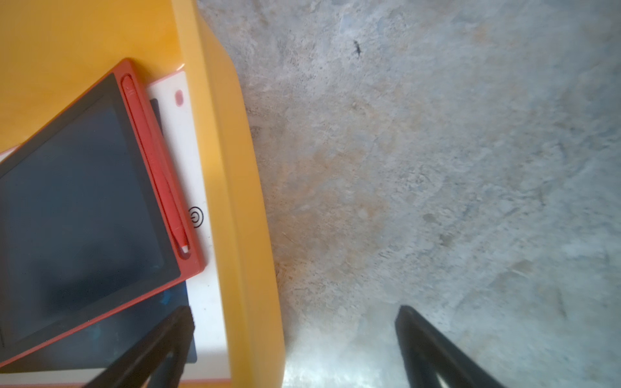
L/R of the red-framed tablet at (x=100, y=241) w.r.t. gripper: left
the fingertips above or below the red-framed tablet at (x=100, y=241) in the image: below
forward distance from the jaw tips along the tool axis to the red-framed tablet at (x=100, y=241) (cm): 5.9
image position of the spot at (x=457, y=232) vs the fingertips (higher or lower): higher
